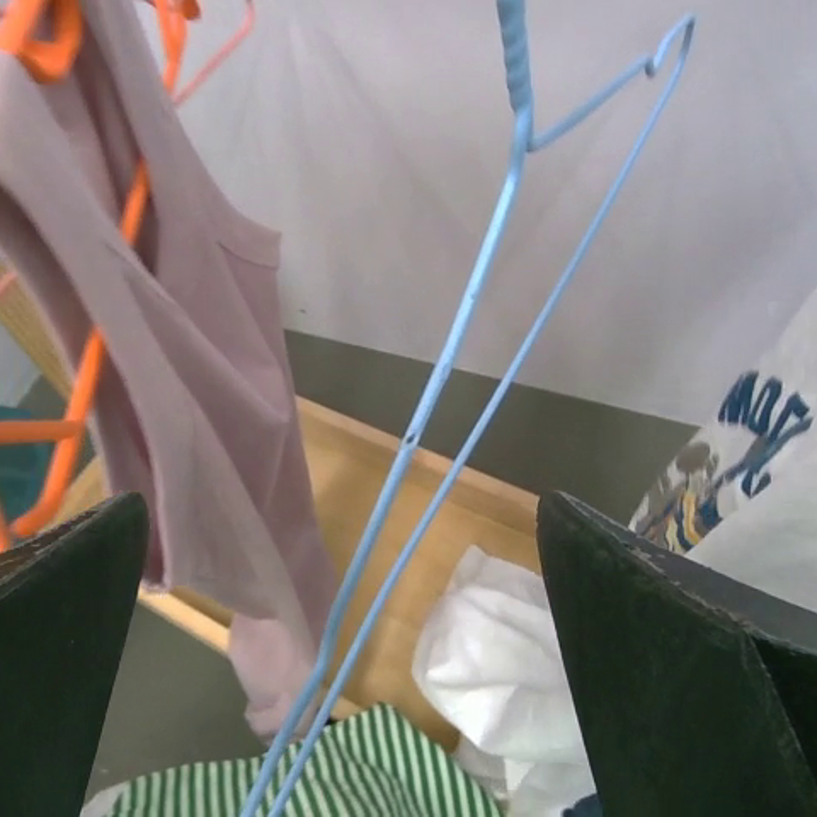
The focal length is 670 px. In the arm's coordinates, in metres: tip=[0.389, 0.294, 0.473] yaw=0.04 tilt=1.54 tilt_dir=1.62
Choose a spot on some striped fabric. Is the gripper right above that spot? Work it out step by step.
Striped fabric: pixel (375, 766)
Spot straight below the gripper: (410, 784)
Error right in the picture ≈ -0.023 m
Error up in the picture ≈ 0.011 m
Picture right, in the arm's axes = (cos(yaw), sin(yaw)) = (cos(0.04), sin(0.04)) = (0.999, 0.040)
Picture up, in the arm's axes = (-sin(yaw), cos(yaw)) = (-0.040, 0.999)
Move = error right × picture right + error up × picture up = -0.023 × (0.999, 0.040) + 0.011 × (-0.040, 0.999) = (-0.023, 0.010) m
New position = tip + move = (0.389, 0.294) + (-0.023, 0.010) = (0.366, 0.304) m
Distance to move = √((-0.023)² + 0.010²) = 0.025 m
Lined up (within 0.02 m)? 0.025 ≥ 0.02, so no
